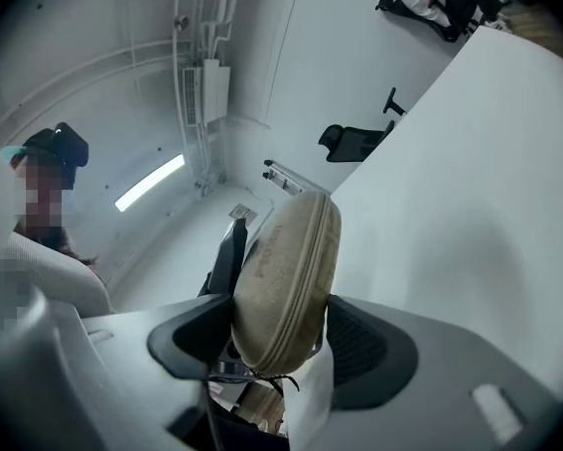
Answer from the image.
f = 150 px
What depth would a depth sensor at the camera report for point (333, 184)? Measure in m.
2.47

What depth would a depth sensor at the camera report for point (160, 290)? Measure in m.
2.15

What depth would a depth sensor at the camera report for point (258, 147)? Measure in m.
2.60

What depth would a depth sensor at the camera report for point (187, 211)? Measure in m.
2.99

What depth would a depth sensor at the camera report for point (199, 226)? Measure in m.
2.90

